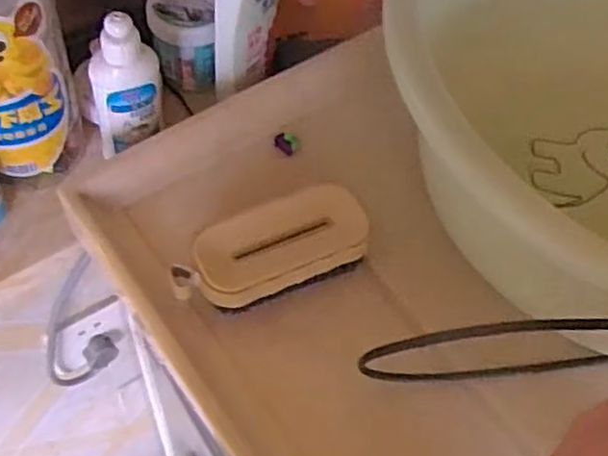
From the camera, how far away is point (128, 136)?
58.8cm

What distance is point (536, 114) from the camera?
58.2cm

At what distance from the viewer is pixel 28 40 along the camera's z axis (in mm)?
486

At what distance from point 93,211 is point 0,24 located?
0.136 m

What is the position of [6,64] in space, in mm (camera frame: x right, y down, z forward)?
(-203, -111, 486)

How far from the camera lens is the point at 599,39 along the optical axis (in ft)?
1.852

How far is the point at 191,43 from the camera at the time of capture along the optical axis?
2.027 feet

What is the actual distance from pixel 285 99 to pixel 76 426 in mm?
498

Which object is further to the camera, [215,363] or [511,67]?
[511,67]

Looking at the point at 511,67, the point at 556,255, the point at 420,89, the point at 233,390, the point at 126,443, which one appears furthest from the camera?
the point at 126,443

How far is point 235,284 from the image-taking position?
0.465 metres

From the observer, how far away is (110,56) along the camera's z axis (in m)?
0.529

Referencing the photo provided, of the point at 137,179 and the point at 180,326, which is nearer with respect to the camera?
the point at 180,326

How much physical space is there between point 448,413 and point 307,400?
9.3 cm

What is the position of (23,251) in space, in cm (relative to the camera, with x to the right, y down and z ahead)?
(-23.7, 2.0, 59.9)

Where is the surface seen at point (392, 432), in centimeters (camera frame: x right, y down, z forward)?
(5.7, 13.2, 46.6)

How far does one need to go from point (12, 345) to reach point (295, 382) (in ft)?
0.999

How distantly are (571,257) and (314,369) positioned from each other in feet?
0.639

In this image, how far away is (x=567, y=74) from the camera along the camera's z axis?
1.880 feet

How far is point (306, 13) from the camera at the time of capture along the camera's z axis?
2.296ft

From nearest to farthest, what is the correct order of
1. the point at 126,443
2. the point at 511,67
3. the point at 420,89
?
the point at 420,89
the point at 511,67
the point at 126,443

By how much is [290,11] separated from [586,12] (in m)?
0.269
